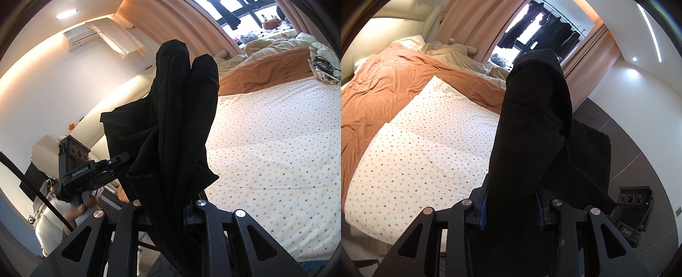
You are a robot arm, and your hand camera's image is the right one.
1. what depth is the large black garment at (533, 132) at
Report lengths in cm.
8.7
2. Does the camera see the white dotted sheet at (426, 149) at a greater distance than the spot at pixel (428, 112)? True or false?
False.
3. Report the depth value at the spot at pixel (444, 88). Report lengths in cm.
70.5
